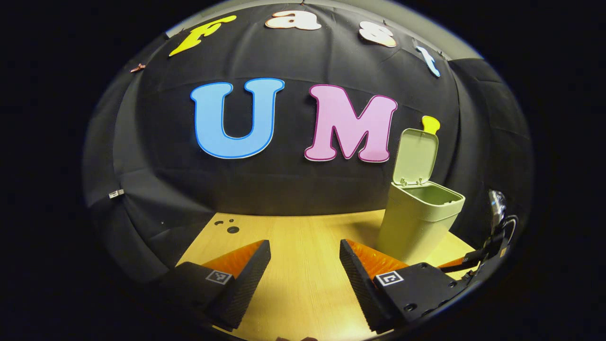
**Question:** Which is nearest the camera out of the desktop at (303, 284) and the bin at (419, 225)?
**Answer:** The bin.

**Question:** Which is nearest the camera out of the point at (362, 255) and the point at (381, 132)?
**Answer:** The point at (362, 255).

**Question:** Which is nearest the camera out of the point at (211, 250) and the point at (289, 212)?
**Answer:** The point at (211, 250).

